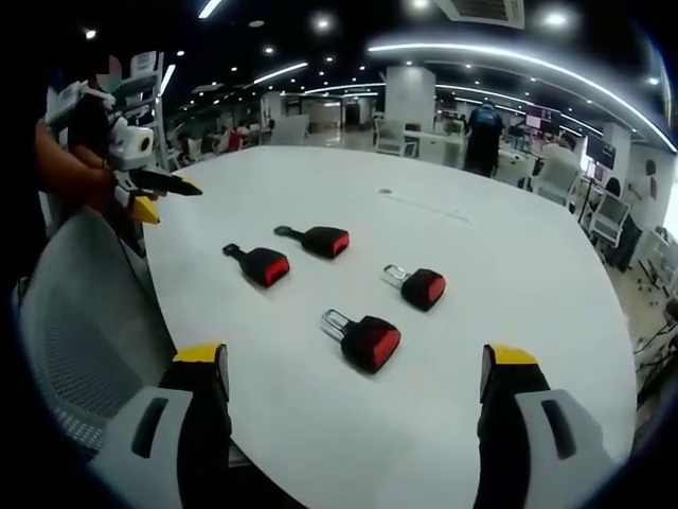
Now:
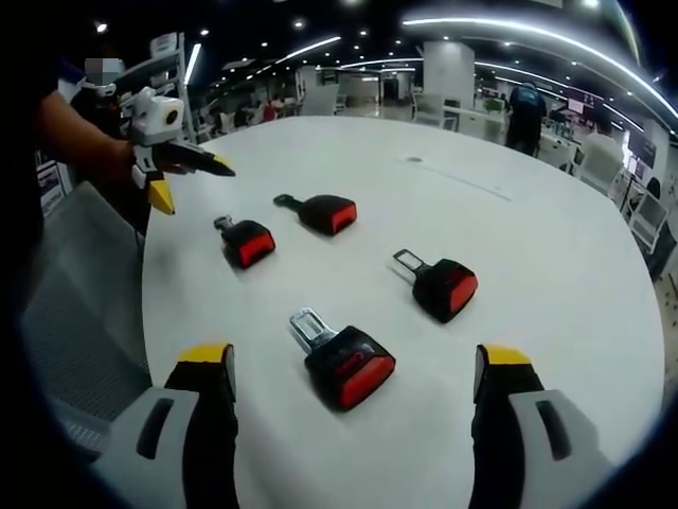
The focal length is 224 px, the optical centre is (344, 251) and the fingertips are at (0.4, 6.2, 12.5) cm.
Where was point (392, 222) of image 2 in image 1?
[376, 245]
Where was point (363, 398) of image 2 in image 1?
[383, 363]
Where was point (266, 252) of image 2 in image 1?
[283, 273]
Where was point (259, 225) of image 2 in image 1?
[273, 251]
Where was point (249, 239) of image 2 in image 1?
[269, 262]
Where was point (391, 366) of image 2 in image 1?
[398, 338]
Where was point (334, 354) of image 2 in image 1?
[362, 332]
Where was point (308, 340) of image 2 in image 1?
[339, 329]
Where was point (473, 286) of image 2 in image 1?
[442, 285]
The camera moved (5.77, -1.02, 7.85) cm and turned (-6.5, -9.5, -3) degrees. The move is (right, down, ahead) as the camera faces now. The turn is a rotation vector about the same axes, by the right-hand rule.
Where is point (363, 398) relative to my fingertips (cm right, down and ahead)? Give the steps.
Same point in image 1: (383, 363)
Lens distortion: too large to triangulate
Depth ≈ 13.3 cm
Right of the camera ≈ 1.4 cm
Down from the camera ≈ 10.3 cm
From the fingertips = (right, down, depth) − fingertips = (1.4, 10.3, 13.3) − (0.4, 6.2, 12.5) = (1.0, 4.1, 0.8) cm
Is that point where the fingertips would close? no
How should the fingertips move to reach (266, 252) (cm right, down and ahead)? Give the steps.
Same point in image 1: (283, 273)
Lens distortion: small
Without the rotation = (283, 273) rotated by (6.5, 9.5, 3) degrees = (321, 245)
Disparity in x = 321 − 266 = 55 px
Pixels from centre = 321 − 344 = -23 px
Depth = (focal length × move right − pixels from centre × move ahead) ÷ disparity = (224 × 5.77 − (-23) × 7.85) ÷ 55 = (1292.48 − (-180.55)) ÷ 55 = 1473.03 ÷ 55 = 26.8 cm
Right of the camera ≈ -9.7 cm
Down from the camera ≈ 0.2 cm
From the fingertips = (right, down, depth) − fingertips = (-9.7, 0.2, 26.8) − (0.4, 6.2, 12.5) = (-10.1, -6.0, 14.3) cm
Is that point where the fingertips would close? no
